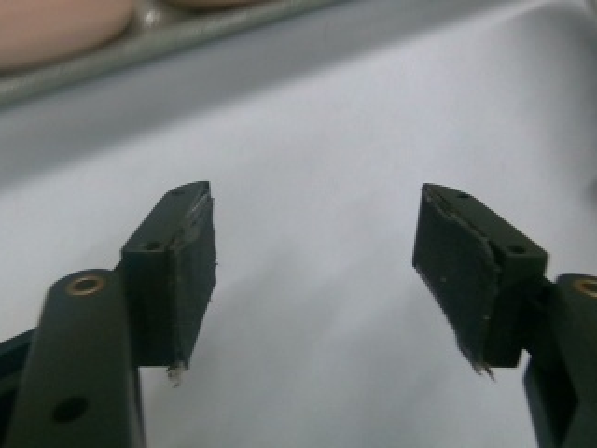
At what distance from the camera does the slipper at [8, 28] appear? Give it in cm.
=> I'd say 14.8cm.
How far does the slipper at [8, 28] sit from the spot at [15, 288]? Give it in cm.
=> ~9.8cm
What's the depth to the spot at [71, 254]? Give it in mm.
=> Maybe 131mm.
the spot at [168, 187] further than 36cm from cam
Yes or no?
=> No
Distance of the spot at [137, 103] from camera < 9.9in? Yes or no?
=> Yes
